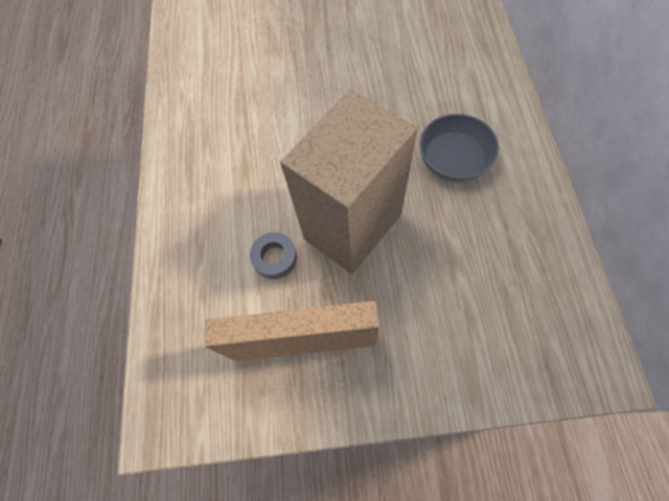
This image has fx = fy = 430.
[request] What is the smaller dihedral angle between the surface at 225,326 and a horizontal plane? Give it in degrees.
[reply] 0 deg
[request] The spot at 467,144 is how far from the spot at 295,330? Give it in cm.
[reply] 38.5 centimeters
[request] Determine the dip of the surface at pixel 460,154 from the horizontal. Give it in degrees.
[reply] 0 deg
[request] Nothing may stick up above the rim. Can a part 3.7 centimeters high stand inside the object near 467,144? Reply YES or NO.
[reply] NO
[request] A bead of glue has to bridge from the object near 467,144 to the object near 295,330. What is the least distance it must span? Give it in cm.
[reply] 22.0 centimeters
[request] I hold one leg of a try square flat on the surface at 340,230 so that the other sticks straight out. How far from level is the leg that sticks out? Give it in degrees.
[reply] 0 deg
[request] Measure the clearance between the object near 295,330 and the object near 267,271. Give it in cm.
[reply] 7.4 centimeters
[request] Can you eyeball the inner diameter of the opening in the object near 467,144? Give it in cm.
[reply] 10.2 centimeters
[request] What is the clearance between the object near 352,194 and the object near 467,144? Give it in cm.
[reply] 6.8 centimeters
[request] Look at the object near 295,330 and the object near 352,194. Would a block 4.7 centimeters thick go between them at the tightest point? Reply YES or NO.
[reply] YES
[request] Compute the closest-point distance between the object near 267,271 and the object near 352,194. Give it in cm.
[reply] 1.7 centimeters
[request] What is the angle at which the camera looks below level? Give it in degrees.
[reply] 67 deg
